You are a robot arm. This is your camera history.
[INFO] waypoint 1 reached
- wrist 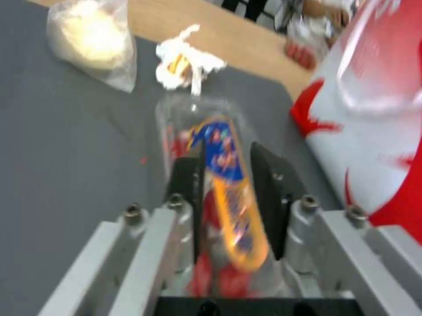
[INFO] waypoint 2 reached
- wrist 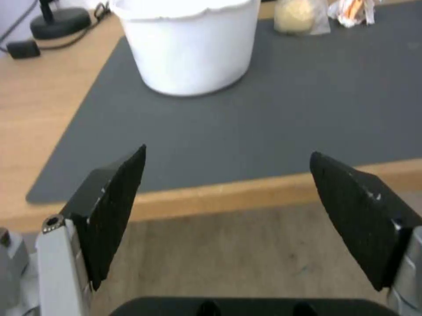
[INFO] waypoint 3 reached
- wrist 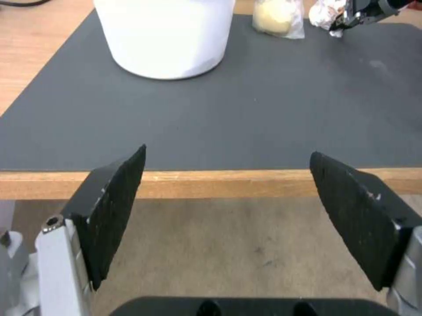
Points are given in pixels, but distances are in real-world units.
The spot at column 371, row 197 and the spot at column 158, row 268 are 102.6cm apart.
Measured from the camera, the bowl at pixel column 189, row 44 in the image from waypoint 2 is 26.2cm away.
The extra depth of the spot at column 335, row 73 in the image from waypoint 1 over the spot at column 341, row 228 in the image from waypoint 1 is 26.1cm.
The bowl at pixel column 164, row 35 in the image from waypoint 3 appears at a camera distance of 26.2cm.
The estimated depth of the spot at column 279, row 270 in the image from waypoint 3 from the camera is 103.1cm.
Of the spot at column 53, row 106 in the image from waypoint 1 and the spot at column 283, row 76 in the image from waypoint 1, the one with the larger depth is the spot at column 283, row 76 in the image from waypoint 1.
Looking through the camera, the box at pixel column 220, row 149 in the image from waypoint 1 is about 23.4cm away.
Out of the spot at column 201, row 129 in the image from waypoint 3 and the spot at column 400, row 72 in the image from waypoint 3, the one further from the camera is the spot at column 400, row 72 in the image from waypoint 3.
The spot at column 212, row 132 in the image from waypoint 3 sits 25.1cm from the camera.
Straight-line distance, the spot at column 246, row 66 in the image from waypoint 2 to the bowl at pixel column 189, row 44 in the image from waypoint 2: 11.1cm.
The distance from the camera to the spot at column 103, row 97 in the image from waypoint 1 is 26.7cm.
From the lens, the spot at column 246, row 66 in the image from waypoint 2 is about 33.7cm away.
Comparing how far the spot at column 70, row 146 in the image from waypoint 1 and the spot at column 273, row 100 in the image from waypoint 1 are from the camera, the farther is the spot at column 273, row 100 in the image from waypoint 1.
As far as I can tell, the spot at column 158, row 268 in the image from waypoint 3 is 99.2cm from the camera.
